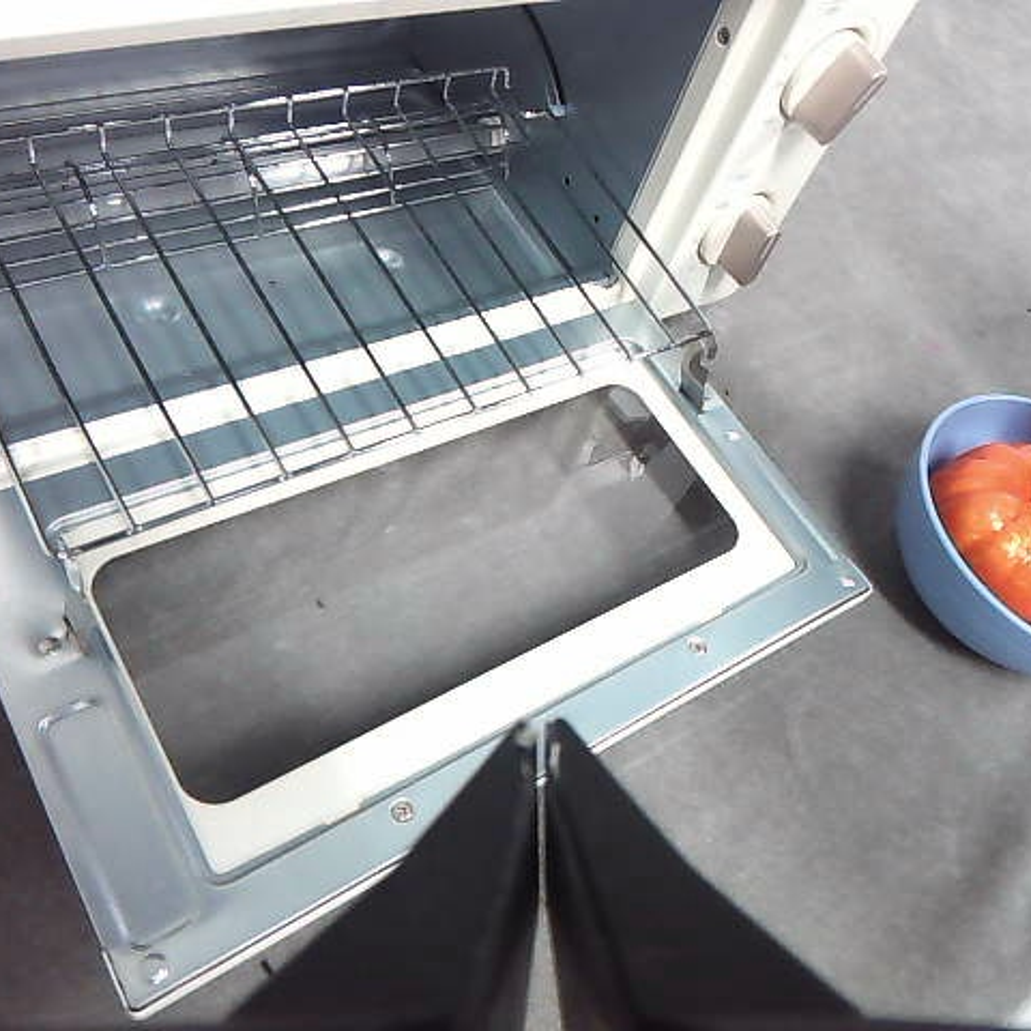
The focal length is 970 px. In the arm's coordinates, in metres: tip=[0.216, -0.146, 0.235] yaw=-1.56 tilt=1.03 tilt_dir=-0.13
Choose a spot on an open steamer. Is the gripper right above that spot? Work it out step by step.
Open steamer: pixel (379, 411)
Spot straight below the gripper: (384, 1023)
Offset right in the image: about -0.027 m
Offset up in the image: about 0.199 m
Image right, in the arm's axes = (cos(yaw), sin(yaw)) = (cos(-1.56), sin(-1.56)) = (0.011, -1.000)
Image up, in the arm's axes = (-sin(yaw), cos(yaw)) = (1.000, 0.011)
Move = offset right * image right + offset up * image up = -0.027 * (0.011, -1.000) + 0.199 * (1.000, 0.011) = (0.199, 0.029) m
New position = tip + move = (0.216, -0.146) + (0.199, 0.029) = (0.415, -0.117) m
Distance to move = sqrt(0.199^2 + 0.029^2) = 0.201 m
Lined up (within 0.02 m)? 0.201 >= 0.02, so no
